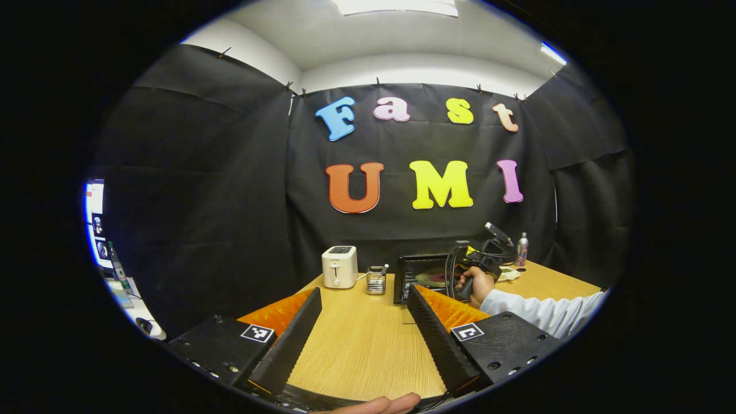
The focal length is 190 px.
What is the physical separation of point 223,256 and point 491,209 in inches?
53.03

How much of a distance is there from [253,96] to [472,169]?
1.32m

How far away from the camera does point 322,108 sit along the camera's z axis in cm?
100.6

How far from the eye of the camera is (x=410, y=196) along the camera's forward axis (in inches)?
37.28

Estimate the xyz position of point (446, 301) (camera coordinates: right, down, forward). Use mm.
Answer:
(57, 73, 107)

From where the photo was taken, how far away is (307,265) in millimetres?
1000

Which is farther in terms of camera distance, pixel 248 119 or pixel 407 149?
pixel 407 149

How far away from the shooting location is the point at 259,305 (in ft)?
2.27

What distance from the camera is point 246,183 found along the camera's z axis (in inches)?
27.95

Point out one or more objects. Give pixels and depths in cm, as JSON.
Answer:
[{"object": "table", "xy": [356, 345], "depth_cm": 31.8}]

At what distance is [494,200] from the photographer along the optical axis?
2.803ft

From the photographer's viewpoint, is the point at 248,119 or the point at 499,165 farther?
the point at 499,165

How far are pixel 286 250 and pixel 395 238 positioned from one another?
59.0cm

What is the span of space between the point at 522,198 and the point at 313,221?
4.128ft

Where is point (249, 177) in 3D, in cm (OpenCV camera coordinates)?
(-54.5, -17.4, 72.1)

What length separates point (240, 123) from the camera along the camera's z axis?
62.9 centimetres

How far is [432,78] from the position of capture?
1060mm
